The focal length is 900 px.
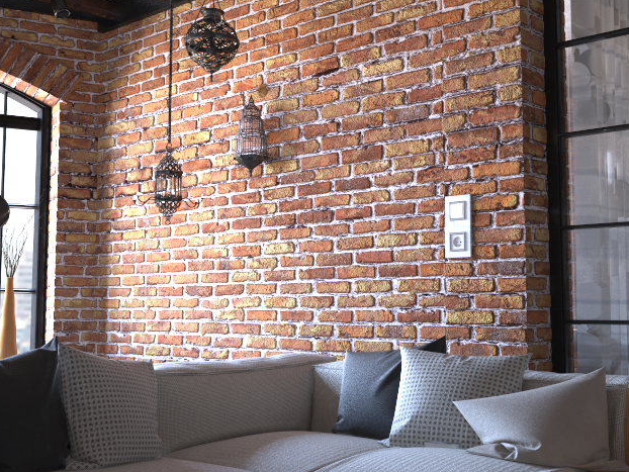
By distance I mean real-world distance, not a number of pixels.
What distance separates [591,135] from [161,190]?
2124mm

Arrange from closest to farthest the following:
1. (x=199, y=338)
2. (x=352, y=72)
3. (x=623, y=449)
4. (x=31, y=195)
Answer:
(x=623, y=449), (x=352, y=72), (x=199, y=338), (x=31, y=195)

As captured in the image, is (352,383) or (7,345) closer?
(352,383)

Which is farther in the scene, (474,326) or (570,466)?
(474,326)

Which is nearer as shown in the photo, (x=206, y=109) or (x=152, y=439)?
(x=152, y=439)

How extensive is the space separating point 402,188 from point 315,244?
563 mm

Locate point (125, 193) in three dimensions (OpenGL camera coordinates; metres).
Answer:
(-1.11, 0.25, -5.30)

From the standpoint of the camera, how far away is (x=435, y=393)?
119 inches

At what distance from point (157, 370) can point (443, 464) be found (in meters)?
1.15

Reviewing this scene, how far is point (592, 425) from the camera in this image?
270 cm

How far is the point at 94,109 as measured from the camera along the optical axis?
5541mm

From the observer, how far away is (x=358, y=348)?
4.01m

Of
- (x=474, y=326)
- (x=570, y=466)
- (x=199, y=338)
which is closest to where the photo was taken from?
(x=570, y=466)

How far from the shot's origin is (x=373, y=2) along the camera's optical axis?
4.08m

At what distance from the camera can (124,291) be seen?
17.2 feet

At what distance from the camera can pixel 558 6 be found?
365 cm

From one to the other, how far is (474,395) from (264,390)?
2.94 ft

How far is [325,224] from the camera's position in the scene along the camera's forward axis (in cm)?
420

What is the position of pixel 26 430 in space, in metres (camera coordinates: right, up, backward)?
(-0.82, -0.55, -2.57)

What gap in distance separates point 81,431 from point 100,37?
138 inches

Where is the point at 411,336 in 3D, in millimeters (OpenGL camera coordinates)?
(411, -425, -3815)

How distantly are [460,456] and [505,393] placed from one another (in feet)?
1.23

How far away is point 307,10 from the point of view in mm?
4355
